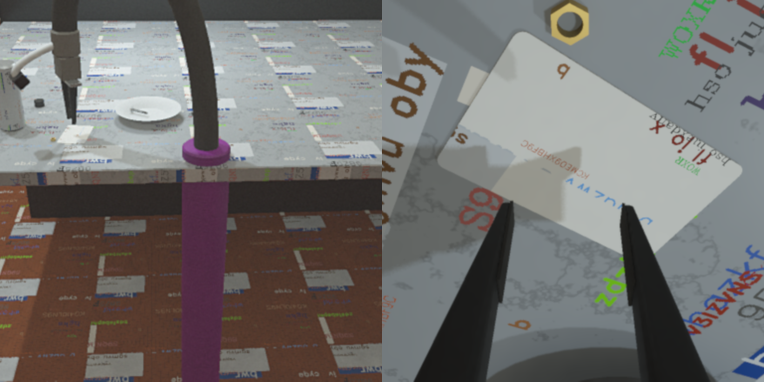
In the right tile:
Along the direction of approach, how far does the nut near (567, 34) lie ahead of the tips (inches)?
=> 1.2 in
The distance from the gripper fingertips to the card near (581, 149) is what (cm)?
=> 3.2 cm
